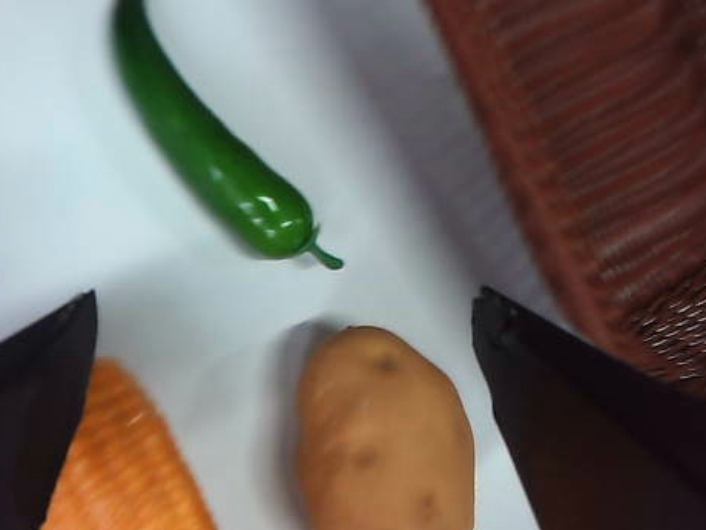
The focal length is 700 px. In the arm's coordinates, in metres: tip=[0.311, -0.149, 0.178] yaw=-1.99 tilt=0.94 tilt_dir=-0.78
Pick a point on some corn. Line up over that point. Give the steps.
Corn: at (126, 487)
Spot straight below the gripper: (142, 407)
Offset right in the picture ≈ -0.003 m
Offset up in the picture ≈ -0.022 m
Picture right, in the arm's axes = (cos(yaw), sin(yaw)) = (cos(-1.99), sin(-1.99)) = (-0.407, -0.913)
Picture up, in the arm's axes = (-sin(yaw), cos(yaw)) = (0.913, -0.407)
Move = offset right × picture right + offset up × picture up = -0.003 × (-0.407, -0.913) + (-0.022) × (0.913, -0.407) = (-0.019, 0.012) m
Target = tip + move = (0.311, -0.149) + (-0.019, 0.012) = (0.292, -0.137) m
Distance to move = √((-0.019)² + 0.012²) = 0.022 m
Already lined up (within 0.02 m)? 0.022 ≥ 0.02, so no
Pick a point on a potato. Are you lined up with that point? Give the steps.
Potato: at (385, 437)
Spot straight below the gripper: (142, 407)
Offset right in the picture ≈ 0.083 m
Offset up in the picture ≈ -0.006 m
Picture right, in the arm's axes = (cos(yaw), sin(yaw)) = (cos(-1.99), sin(-1.99)) = (-0.407, -0.913)
Picture up, in the arm's axes = (-sin(yaw), cos(yaw)) = (0.913, -0.407)
Move = offset right × picture right + offset up × picture up = 0.083 × (-0.407, -0.913) + (-0.006) × (0.913, -0.407) = (-0.039, -0.073) m
Target = tip + move = (0.311, -0.149) + (-0.039, -0.073) = (0.272, -0.222) m
Distance to move = √((-0.039)² + (-0.073)²) = 0.083 m
Lined up (within 0.02 m)? 0.083 ≥ 0.02, so no
